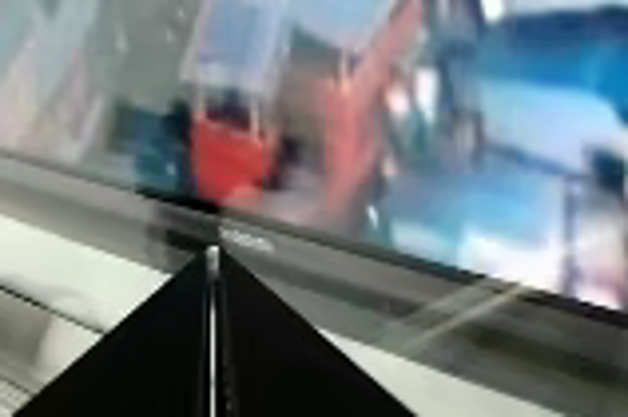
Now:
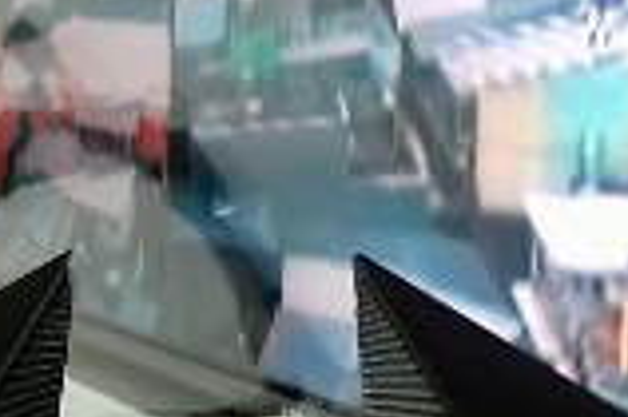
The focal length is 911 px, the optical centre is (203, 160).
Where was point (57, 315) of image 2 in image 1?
on the gripper
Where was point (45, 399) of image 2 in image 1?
on the gripper
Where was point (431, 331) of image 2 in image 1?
on the gripper
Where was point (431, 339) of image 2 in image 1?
on the gripper
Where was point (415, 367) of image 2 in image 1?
on the gripper
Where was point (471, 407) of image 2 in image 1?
on the gripper
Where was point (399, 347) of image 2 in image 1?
on the gripper
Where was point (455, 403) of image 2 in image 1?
on the gripper
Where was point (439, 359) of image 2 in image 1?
on the gripper
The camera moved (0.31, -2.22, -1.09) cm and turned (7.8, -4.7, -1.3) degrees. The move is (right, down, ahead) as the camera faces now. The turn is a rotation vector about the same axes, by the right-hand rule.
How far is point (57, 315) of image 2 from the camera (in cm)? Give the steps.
Match in image 1: it moves with the camera, so can't triangulate
Depth ~ 18.0 cm
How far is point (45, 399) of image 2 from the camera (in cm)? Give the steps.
Match in image 1: it moves with the camera, so can't triangulate
Depth ~ 17.6 cm
